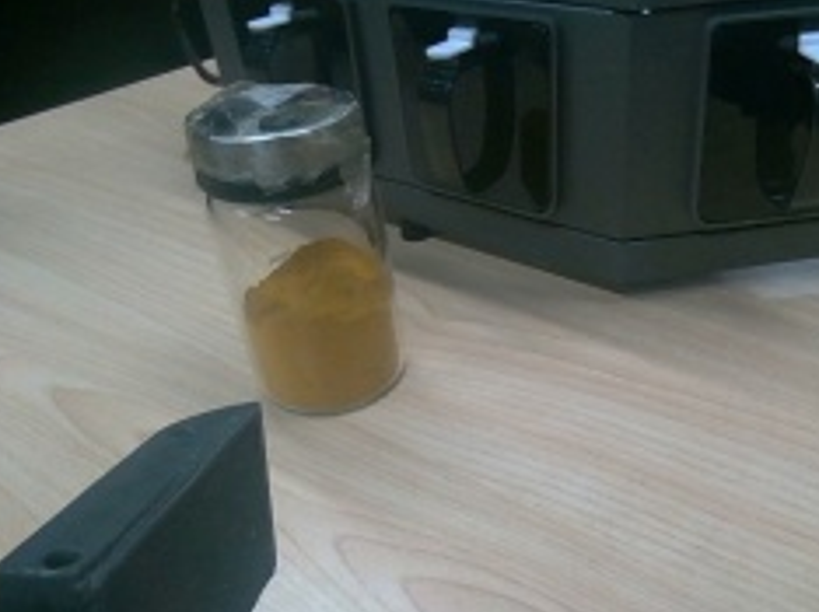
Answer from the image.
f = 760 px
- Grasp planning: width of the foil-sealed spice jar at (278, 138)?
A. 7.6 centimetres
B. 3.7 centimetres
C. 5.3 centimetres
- C.
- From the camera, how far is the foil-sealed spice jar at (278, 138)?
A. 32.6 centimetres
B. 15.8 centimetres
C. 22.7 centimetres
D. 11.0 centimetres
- C.
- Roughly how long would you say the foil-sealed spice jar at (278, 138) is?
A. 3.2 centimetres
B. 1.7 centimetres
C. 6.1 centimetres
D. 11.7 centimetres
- D.
